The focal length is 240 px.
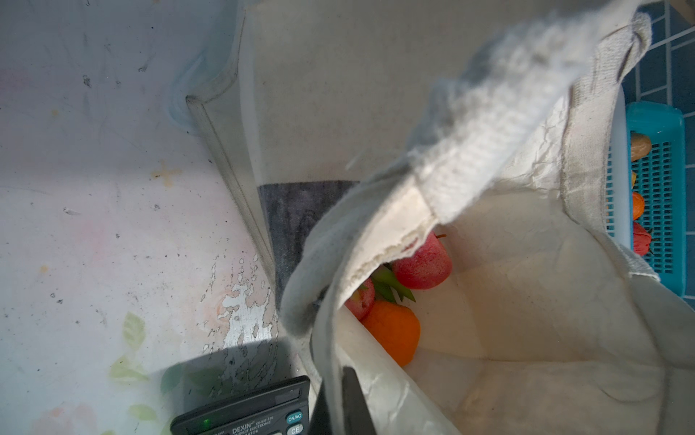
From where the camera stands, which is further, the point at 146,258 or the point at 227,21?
the point at 227,21

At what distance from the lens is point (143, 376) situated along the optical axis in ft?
0.735

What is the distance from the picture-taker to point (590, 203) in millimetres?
216

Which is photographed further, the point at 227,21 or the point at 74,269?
the point at 227,21

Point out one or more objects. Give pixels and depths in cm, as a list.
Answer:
- orange (392, 331): 25.0 cm

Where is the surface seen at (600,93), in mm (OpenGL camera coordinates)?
(208, 105, -194)

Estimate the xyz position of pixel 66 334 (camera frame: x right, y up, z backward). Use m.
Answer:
(-0.226, -0.076, -0.202)

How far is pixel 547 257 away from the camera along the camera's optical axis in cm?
23.9

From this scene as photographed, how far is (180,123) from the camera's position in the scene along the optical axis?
0.756 feet

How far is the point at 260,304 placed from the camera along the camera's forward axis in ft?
0.870

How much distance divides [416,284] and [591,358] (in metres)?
0.154

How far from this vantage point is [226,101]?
0.245 metres

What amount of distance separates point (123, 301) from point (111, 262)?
3.4cm

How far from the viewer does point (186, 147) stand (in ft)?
0.765

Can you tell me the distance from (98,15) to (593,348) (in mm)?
498

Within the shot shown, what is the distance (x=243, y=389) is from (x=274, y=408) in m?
0.042

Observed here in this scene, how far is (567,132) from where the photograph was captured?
19.7cm
